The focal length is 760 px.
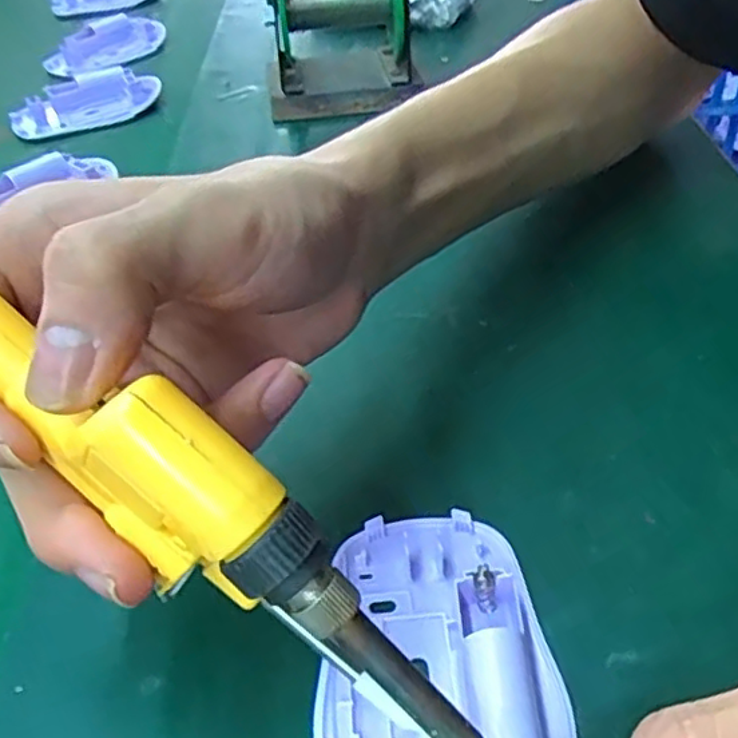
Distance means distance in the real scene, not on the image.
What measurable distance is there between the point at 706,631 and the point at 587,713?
4.2cm

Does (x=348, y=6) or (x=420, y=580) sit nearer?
(x=420, y=580)

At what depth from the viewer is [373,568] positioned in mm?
224

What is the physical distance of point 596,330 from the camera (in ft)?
1.053

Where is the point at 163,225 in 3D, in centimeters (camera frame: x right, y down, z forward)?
(-4.0, -2.8, 15.3)

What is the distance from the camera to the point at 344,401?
0.920ft

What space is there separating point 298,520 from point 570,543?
0.370 feet

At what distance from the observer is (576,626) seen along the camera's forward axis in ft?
0.676

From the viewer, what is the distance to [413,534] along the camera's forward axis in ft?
0.761

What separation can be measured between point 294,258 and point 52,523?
0.257ft

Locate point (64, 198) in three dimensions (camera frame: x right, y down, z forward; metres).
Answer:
(-0.070, -0.039, 0.179)

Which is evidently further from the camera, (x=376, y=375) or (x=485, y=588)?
(x=376, y=375)

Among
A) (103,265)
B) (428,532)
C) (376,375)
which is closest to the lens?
(103,265)

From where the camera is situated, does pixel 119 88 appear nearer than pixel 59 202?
No

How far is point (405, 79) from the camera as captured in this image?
470 millimetres

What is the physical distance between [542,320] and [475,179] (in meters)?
0.080

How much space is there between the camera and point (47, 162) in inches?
16.52

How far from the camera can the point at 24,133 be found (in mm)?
485

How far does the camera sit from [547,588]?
21.6 cm

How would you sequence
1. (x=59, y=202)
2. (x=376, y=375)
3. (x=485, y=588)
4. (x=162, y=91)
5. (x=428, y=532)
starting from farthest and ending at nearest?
(x=162, y=91), (x=376, y=375), (x=428, y=532), (x=485, y=588), (x=59, y=202)

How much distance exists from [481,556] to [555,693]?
0.146ft

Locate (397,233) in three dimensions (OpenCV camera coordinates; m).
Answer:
(0.009, -0.042, 0.238)

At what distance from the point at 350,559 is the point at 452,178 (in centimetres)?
12.9
